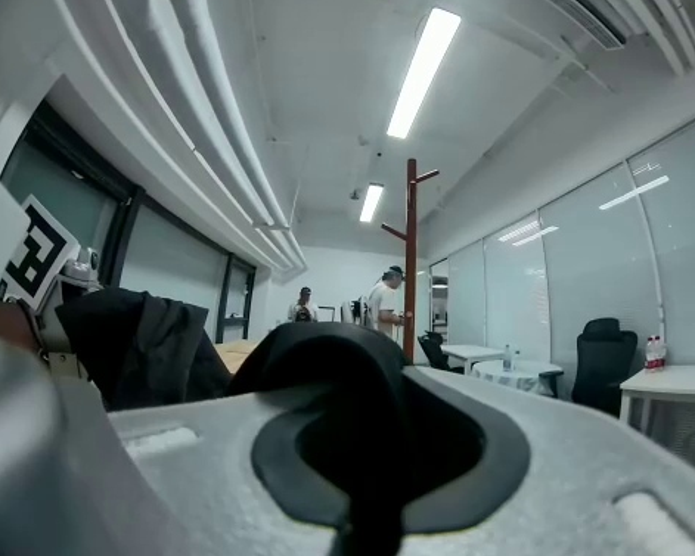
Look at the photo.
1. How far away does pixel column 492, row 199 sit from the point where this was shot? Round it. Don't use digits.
two hundred seventy-seven centimetres
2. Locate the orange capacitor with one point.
no orange capacitor visible
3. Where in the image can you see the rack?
column 410, row 263
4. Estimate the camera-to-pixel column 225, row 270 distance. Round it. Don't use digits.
three hundred four centimetres
